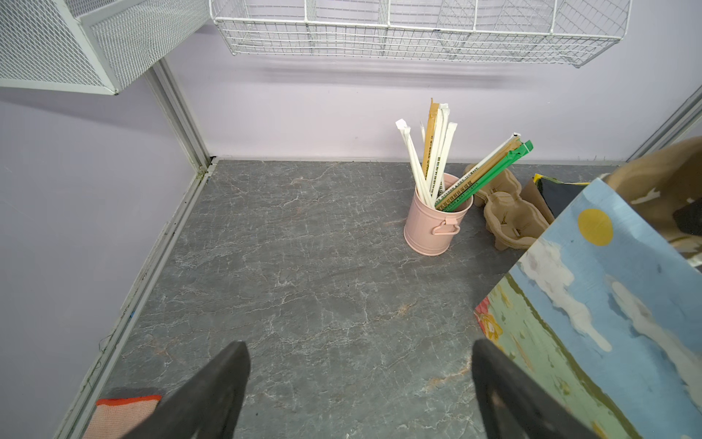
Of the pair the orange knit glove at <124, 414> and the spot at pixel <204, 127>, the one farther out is the spot at pixel <204, 127>.
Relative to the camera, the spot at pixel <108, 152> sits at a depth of 0.410 meters.
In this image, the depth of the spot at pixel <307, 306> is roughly 0.403 meters.
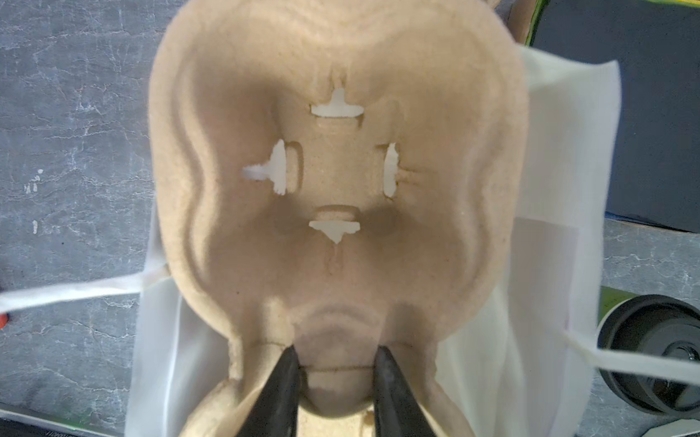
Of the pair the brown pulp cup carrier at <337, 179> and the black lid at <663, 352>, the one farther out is the black lid.
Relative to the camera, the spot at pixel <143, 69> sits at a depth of 0.335 meters.
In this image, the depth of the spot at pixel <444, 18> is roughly 0.072 meters.
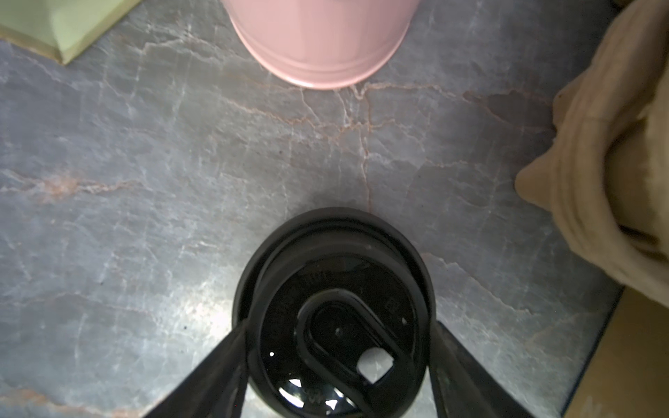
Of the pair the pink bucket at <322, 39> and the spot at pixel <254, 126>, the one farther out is the spot at pixel <254, 126>.
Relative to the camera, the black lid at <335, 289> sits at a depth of 0.089 meters.
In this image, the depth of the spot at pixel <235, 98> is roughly 0.116 meters.
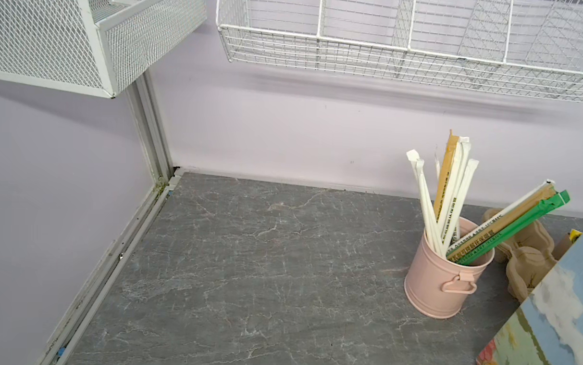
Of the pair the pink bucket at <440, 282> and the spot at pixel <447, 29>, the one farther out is the spot at pixel <447, 29>.
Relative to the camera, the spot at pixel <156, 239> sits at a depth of 0.569 meters.
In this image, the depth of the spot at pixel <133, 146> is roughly 0.657 meters.
